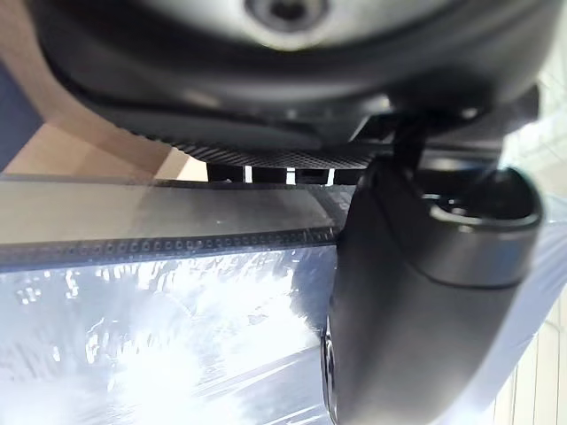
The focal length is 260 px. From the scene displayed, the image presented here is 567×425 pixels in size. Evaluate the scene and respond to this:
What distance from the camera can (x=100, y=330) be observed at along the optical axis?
0.229 feet

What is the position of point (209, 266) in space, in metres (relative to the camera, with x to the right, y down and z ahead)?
(-0.023, 0.010, 0.069)

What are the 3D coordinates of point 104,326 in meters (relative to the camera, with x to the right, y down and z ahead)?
(-0.050, 0.026, 0.069)

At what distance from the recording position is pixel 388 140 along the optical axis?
6.2 centimetres

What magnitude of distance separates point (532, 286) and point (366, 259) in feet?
0.271

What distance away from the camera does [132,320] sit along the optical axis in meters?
0.071

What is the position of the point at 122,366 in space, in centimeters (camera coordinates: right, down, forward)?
(-5.1, 4.1, 7.8)

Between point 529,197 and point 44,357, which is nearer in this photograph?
point 529,197

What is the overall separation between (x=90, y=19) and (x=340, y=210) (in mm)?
72

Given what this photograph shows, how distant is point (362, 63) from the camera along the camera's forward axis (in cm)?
4.7

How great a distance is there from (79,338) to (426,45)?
0.333 feet

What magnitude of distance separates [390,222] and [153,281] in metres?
0.059

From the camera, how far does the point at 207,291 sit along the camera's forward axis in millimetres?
73

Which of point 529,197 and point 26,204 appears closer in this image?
point 529,197

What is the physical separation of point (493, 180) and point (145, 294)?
8.1cm

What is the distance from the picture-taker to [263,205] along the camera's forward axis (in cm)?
8.5

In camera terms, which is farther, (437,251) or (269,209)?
(269,209)

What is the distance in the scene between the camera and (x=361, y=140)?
64 mm

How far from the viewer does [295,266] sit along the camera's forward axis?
78mm

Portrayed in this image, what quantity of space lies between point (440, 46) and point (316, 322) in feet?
0.267

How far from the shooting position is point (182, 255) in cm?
6.7
